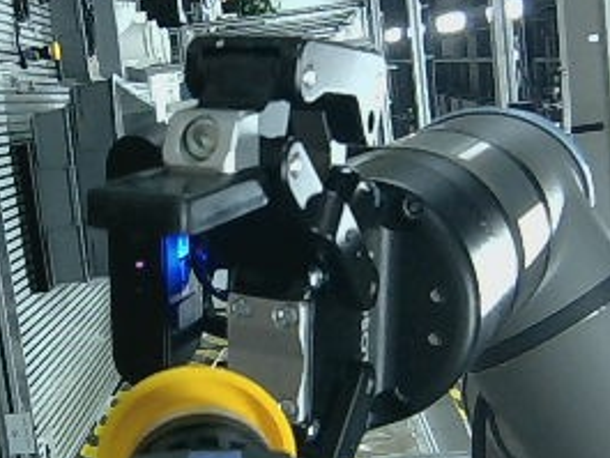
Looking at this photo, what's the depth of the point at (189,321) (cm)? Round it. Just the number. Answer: 25
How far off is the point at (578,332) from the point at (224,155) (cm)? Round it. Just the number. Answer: 21
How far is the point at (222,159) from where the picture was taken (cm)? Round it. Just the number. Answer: 23
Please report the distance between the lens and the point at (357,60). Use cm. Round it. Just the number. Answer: 27
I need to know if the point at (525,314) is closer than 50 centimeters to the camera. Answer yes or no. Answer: Yes.
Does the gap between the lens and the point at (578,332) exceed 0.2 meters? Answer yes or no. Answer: Yes.
